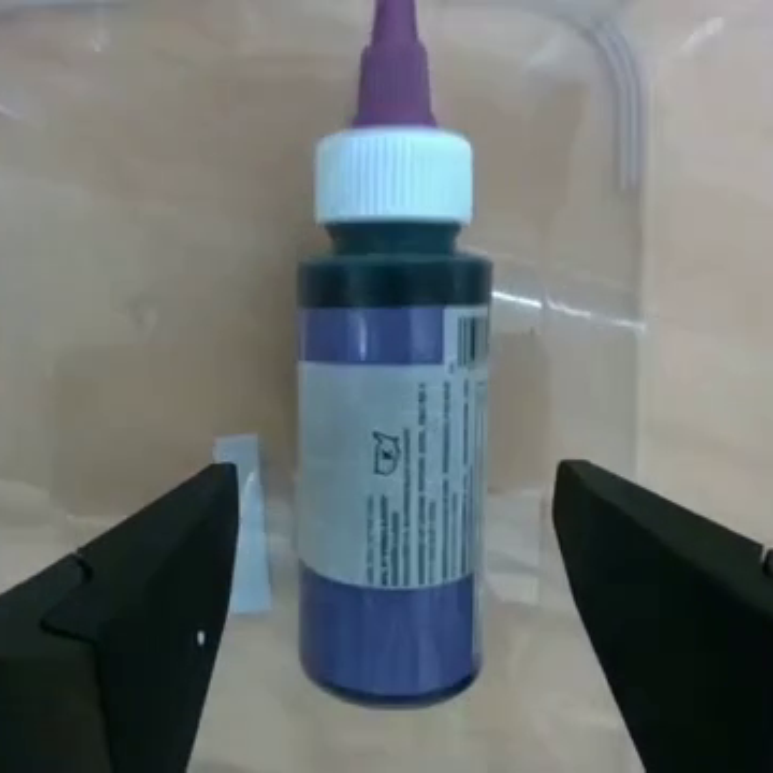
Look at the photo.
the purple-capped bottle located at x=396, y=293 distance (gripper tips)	3 cm
